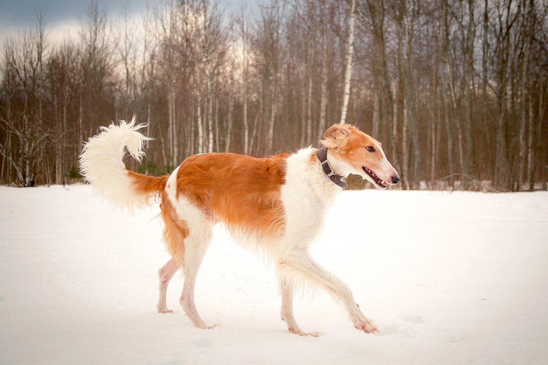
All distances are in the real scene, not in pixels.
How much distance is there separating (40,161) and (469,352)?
20423 mm

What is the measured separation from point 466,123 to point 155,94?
76.7 ft

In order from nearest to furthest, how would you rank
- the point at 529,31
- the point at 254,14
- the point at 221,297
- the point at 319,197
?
the point at 319,197, the point at 221,297, the point at 529,31, the point at 254,14

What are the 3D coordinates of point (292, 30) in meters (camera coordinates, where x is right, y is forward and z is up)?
(1.10, 22.11, 9.03)

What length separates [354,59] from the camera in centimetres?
2028

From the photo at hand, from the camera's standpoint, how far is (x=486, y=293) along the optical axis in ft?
12.0

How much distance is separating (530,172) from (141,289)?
15563 millimetres

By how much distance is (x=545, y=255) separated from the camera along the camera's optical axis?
15.6 feet

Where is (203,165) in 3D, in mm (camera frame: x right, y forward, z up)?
(-669, 3523, 162)

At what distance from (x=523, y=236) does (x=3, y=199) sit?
40.9ft

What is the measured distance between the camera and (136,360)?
7.46 ft

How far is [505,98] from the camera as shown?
1333 cm

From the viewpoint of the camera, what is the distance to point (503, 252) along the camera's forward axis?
4992 mm

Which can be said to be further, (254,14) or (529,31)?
(254,14)

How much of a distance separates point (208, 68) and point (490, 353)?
60.9 feet

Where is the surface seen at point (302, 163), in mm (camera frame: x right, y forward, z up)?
(262, 3414, 174)

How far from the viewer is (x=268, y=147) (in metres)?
23.3

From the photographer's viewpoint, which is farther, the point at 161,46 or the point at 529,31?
the point at 161,46

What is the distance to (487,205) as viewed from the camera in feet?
27.1

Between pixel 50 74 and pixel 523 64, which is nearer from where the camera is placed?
pixel 523 64

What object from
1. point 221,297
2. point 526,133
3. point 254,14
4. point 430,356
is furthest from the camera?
point 254,14

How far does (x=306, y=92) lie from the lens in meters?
23.3

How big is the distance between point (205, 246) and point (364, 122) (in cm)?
2739
